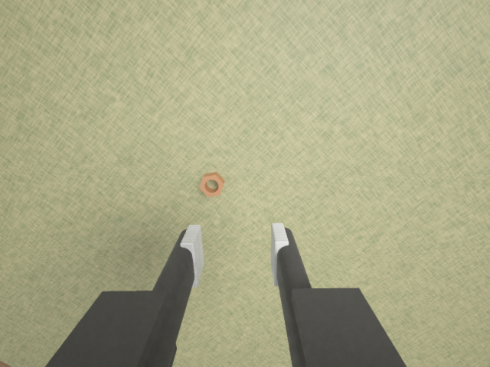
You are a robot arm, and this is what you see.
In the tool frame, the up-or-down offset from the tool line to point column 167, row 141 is 1.8 centimeters up.
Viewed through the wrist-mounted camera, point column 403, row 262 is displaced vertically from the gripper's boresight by 14.8 centimeters down.
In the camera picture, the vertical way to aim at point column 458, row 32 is up.
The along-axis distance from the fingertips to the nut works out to 18.1 centimeters.
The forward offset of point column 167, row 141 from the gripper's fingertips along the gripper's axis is 18.9 centimeters.
